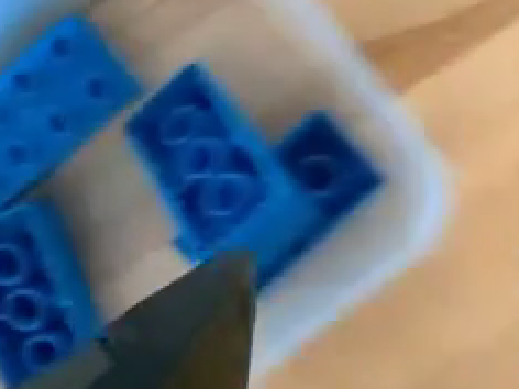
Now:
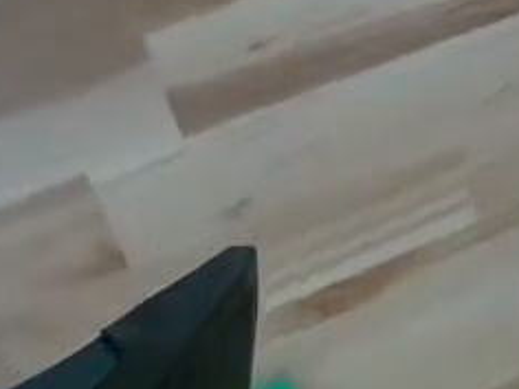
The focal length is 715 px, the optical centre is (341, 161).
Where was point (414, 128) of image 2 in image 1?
out of view
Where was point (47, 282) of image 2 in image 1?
out of view
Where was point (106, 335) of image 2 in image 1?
on the gripper
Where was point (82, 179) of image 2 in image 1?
out of view
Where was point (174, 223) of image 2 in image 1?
out of view
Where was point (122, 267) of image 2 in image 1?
out of view
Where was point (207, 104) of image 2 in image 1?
out of view
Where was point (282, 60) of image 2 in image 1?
out of view
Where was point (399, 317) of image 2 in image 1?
out of view
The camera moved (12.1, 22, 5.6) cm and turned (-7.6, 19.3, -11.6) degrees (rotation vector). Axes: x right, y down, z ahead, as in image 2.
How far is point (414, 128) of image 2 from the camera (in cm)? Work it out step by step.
In image 1: out of view, so can't triangulate
Estimated depth ≈ 32.0 cm
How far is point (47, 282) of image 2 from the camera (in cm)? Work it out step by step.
In image 1: out of view, so can't triangulate
Estimated depth ≈ 29.2 cm
